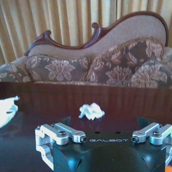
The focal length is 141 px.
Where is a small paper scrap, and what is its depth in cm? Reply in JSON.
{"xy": [91, 111], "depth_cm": 38.3}
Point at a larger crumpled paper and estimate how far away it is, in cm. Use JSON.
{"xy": [0, 112], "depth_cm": 36.0}
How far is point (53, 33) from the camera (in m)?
2.122
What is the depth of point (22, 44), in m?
2.297
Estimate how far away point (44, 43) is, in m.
1.671
